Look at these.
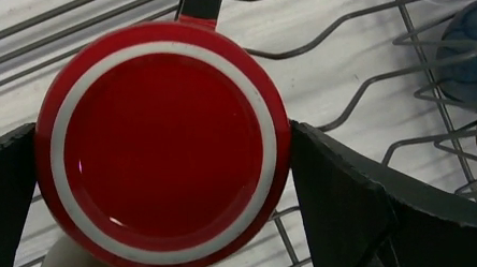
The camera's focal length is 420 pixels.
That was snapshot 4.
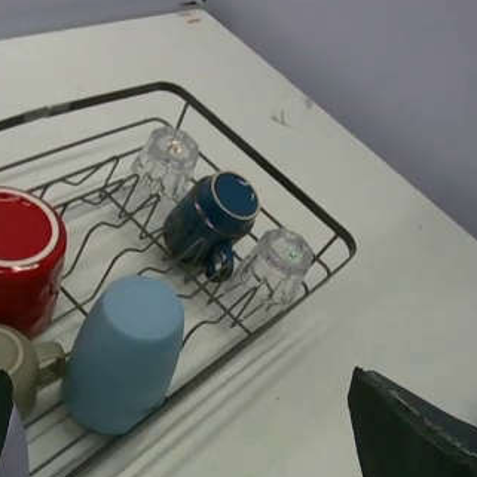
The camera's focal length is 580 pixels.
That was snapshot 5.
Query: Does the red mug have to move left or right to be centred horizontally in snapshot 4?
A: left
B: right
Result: B: right
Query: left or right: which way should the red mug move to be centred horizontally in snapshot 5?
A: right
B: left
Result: A: right
